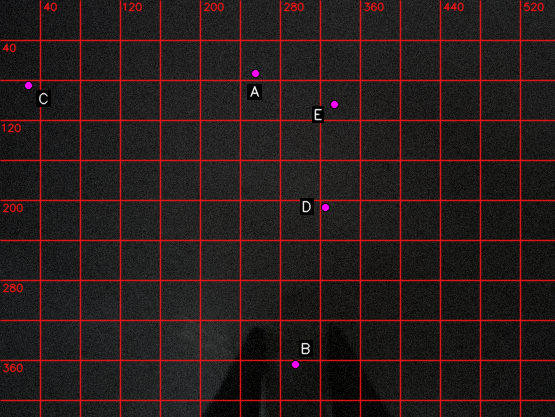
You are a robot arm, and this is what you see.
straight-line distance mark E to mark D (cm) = 5
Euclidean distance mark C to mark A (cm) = 11
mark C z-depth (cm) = 12
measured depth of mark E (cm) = 11
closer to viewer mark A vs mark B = mark B
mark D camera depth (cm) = 11
